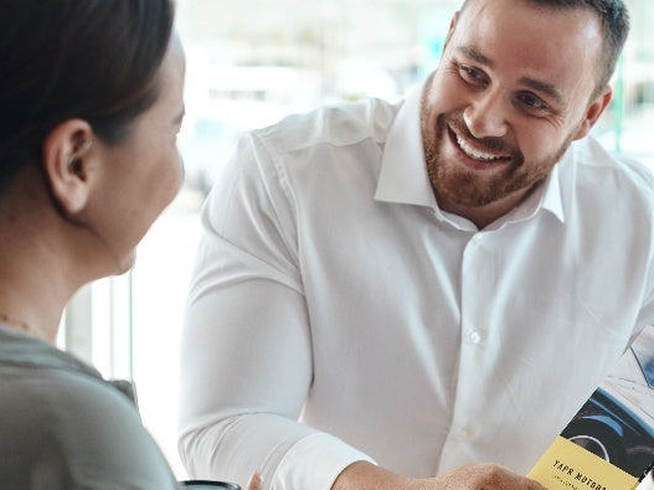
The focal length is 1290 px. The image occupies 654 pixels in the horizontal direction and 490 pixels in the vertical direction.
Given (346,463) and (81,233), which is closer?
(81,233)

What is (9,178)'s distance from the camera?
1.03 metres

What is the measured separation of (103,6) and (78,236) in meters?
0.19

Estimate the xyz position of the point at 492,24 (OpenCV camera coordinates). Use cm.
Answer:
(27, -36, 209)

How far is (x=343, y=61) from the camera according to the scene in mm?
3926

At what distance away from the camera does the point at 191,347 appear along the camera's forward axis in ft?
6.70

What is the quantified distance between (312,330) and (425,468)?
310 millimetres

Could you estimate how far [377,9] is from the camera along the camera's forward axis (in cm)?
392

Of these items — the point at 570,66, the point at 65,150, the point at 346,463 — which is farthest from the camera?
the point at 570,66

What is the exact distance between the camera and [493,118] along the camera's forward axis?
2091 mm

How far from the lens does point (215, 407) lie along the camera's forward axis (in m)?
1.98

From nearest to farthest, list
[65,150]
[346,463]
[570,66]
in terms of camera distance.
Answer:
[65,150] < [346,463] < [570,66]

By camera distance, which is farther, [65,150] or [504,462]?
[504,462]

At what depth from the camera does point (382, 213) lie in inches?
87.1

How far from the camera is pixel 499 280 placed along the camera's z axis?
222cm

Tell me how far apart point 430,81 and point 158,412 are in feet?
6.92

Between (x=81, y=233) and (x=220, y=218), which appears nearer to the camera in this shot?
(x=81, y=233)

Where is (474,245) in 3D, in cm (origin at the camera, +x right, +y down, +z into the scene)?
(25, 0, 220)

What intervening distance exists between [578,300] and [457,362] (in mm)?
240

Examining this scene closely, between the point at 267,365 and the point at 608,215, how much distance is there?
688 mm

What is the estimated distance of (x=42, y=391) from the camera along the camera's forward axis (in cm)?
90

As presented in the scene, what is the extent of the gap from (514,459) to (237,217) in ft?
2.04

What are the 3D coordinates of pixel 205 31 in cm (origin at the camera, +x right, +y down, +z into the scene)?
(-36, -62, 381)
